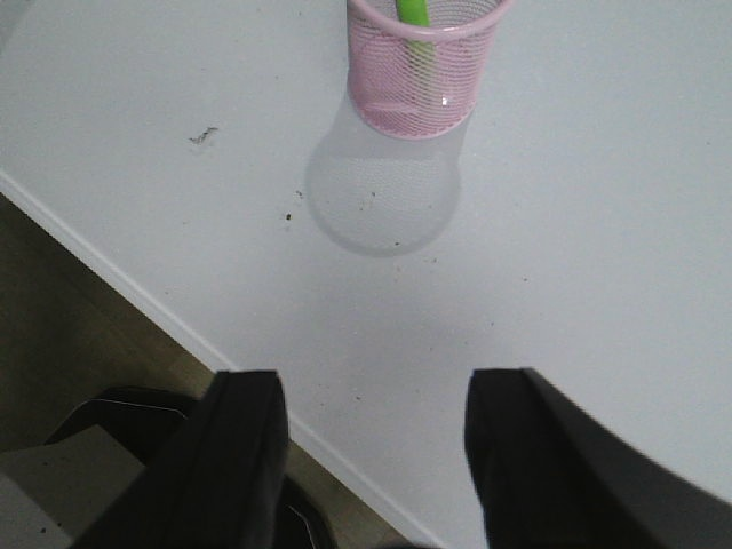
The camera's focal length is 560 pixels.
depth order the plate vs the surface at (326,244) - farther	plate not found
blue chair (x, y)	not in this picture
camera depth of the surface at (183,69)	14.1 inches
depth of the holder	10.9 inches
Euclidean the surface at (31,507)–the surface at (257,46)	24.6 inches
